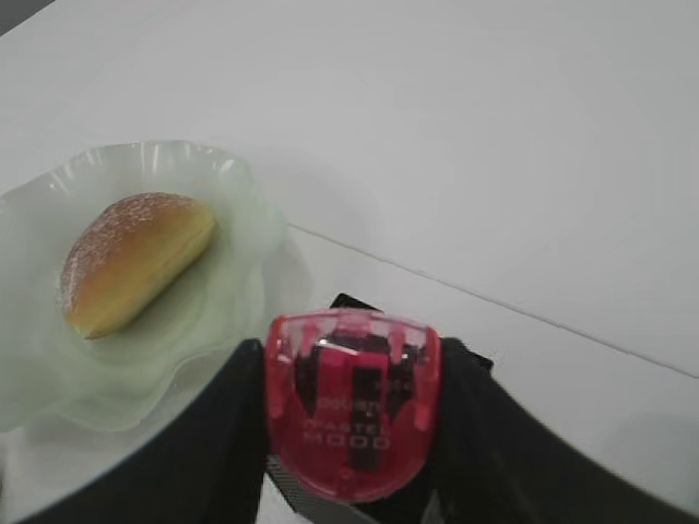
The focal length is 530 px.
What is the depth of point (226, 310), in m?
0.363
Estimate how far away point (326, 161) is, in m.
0.455
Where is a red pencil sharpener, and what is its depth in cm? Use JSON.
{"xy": [352, 402], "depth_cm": 10.7}
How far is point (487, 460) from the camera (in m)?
0.075
